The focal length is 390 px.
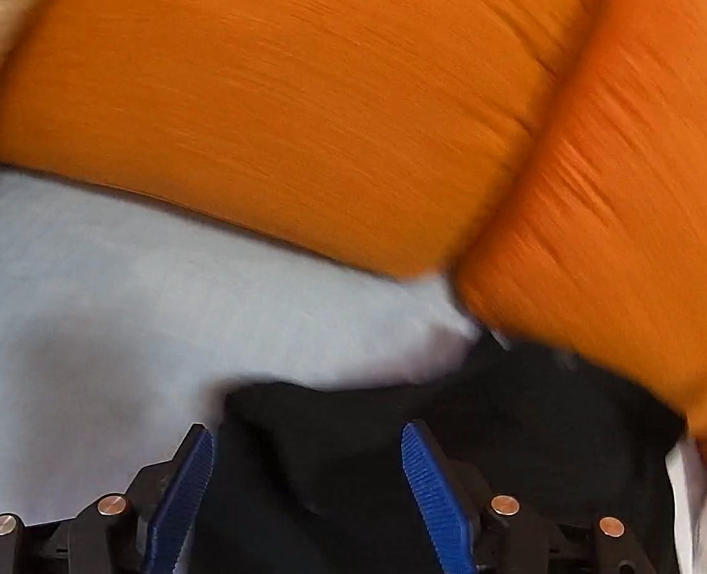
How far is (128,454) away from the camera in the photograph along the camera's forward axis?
191 mm

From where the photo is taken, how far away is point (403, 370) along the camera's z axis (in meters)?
0.287

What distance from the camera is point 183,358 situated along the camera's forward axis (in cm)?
24.2

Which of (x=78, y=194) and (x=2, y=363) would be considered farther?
(x=78, y=194)

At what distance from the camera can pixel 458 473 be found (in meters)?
0.089

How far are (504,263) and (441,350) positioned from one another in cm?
8.8

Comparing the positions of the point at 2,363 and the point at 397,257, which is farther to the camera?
the point at 397,257

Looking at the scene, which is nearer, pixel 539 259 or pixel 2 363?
pixel 2 363

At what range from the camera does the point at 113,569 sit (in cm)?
4.7

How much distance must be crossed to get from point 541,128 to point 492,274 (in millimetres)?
125

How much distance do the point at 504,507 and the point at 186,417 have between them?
8.13 inches

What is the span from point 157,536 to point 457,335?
0.295 metres

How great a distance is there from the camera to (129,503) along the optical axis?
6.6cm

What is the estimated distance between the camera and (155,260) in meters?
0.262

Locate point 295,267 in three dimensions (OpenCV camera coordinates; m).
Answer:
(-0.045, -0.015, 0.301)

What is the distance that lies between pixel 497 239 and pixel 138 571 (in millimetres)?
309

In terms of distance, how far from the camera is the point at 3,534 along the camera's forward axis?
0.144 feet

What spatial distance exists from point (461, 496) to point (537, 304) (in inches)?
9.91

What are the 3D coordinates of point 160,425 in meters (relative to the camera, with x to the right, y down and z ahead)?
(-0.119, 0.086, 0.211)

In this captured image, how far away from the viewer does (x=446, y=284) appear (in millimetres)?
360

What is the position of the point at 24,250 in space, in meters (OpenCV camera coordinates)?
(-0.248, -0.036, 0.220)
